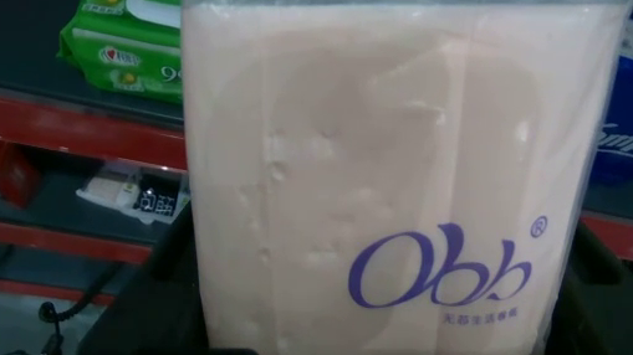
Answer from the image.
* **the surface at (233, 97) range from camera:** 6cm.
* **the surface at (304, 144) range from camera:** 6cm.
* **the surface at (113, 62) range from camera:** 30cm.
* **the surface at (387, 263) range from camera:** 7cm.
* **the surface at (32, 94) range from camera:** 31cm.
